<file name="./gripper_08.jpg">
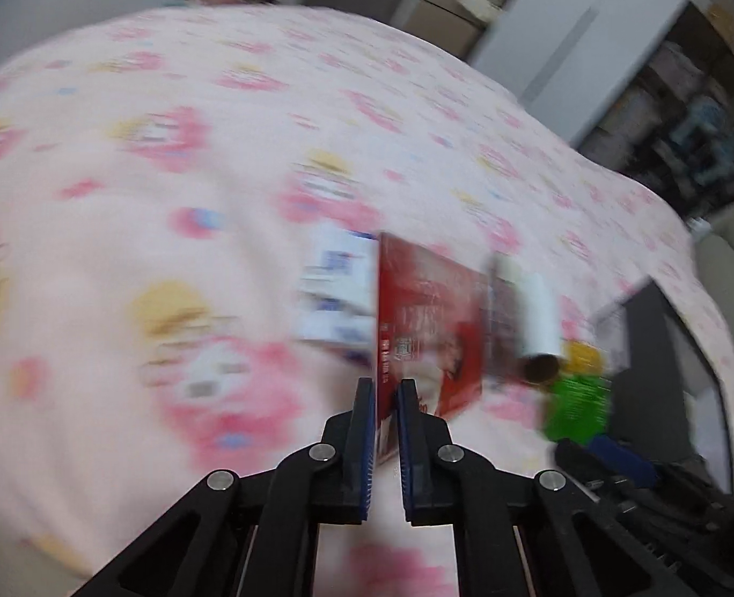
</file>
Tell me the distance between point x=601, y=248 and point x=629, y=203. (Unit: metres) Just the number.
0.579
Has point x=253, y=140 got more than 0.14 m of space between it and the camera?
Yes
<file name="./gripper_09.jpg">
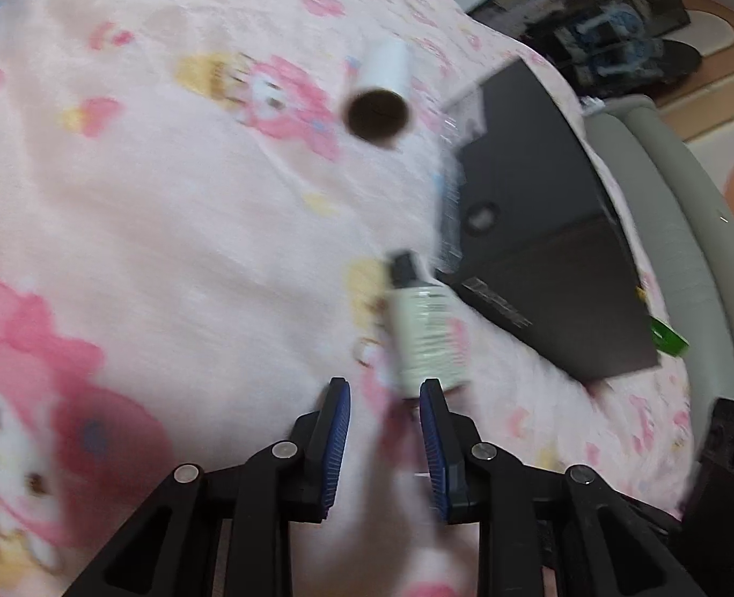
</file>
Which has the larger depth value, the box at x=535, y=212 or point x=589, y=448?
point x=589, y=448
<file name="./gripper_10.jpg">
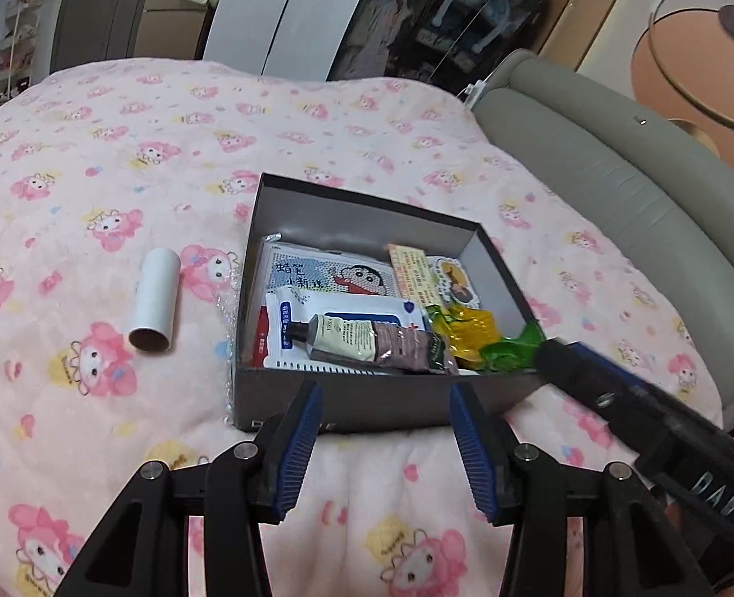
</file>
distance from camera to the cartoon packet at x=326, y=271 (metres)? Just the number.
0.358
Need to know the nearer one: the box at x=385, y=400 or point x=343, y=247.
box at x=385, y=400
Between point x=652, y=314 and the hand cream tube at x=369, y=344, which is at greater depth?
point x=652, y=314
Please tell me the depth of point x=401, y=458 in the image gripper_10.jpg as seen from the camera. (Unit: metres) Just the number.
0.275
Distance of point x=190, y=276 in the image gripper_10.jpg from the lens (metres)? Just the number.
0.323
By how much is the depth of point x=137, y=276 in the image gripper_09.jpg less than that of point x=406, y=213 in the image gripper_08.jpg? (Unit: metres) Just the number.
0.205
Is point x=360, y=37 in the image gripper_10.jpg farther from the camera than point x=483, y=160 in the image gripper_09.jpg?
Yes
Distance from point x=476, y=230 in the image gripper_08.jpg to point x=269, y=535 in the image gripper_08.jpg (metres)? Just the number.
0.330
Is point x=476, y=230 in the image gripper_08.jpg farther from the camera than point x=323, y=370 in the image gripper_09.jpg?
Yes
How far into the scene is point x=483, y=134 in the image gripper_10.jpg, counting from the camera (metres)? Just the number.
1.109
